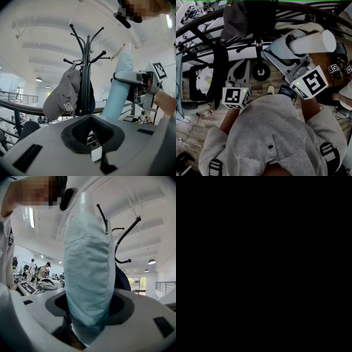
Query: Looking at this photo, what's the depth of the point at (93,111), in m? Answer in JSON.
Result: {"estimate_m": 0.289}
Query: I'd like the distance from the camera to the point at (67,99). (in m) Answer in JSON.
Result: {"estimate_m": 0.185}
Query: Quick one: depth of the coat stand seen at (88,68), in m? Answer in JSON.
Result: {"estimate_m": 0.289}
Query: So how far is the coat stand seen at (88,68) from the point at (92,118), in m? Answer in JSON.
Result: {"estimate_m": 0.258}
